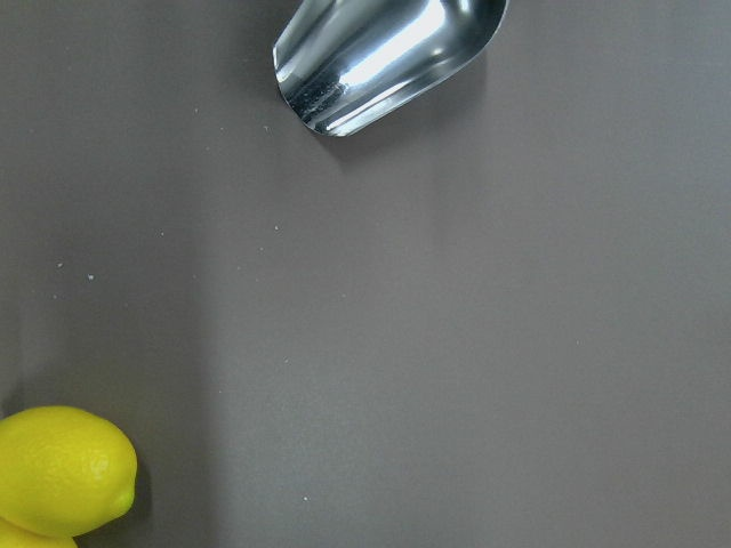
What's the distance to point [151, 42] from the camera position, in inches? Point [151, 42] sits about 12.6 in away.
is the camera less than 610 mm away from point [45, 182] Yes.
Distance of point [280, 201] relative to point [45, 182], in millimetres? I'd say 142 mm.
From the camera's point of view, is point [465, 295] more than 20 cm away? Yes.
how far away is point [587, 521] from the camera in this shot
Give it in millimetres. About 369 mm from the camera.
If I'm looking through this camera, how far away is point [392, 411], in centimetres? Maybe 35.1 cm.
